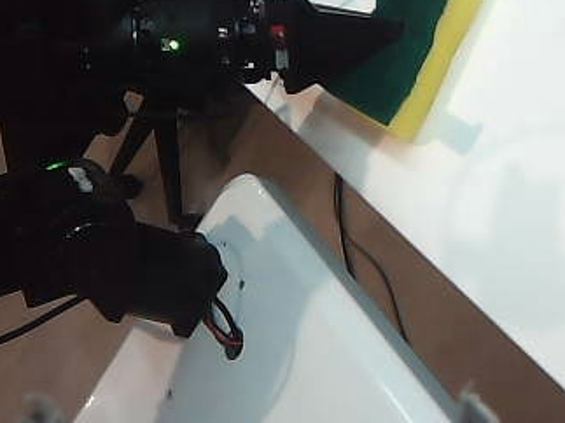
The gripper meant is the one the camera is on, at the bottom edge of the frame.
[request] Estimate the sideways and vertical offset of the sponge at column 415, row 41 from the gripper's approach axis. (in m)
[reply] right 0.05 metres; down 0.14 metres
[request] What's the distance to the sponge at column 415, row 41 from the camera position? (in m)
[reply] 0.47 metres
